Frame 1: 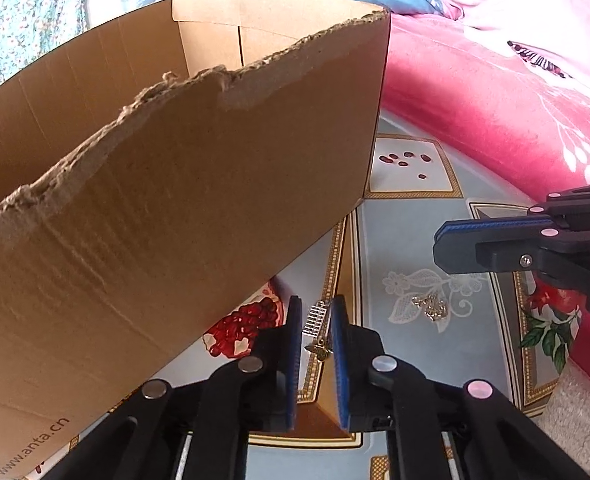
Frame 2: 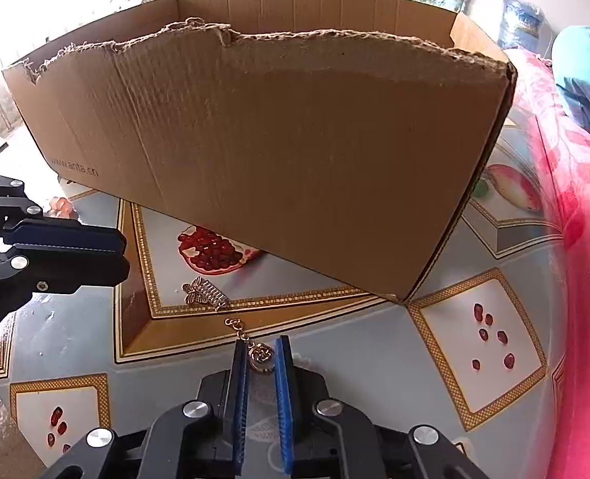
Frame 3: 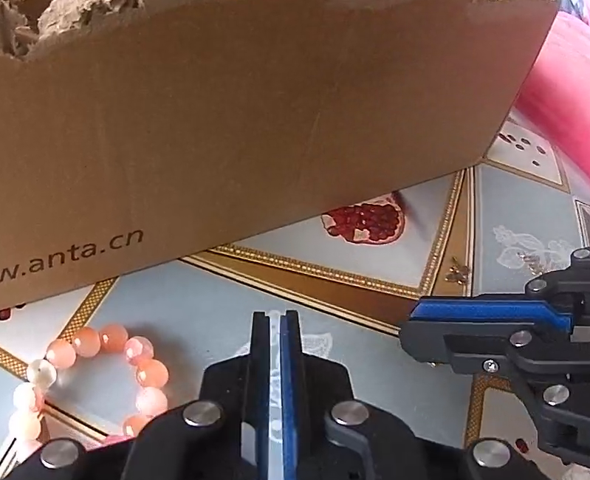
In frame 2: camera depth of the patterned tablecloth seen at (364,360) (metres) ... 0.12
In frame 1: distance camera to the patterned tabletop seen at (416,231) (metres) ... 0.17
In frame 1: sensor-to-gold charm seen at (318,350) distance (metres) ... 0.13
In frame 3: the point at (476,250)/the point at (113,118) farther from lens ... point at (476,250)
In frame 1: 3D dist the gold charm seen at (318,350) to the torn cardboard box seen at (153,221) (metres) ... 0.09
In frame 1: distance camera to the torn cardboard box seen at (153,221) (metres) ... 0.08
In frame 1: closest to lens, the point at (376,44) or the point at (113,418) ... point at (113,418)
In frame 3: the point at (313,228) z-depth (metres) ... 0.19
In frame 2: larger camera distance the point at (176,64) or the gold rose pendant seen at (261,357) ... gold rose pendant seen at (261,357)
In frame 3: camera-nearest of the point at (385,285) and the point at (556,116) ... point at (385,285)
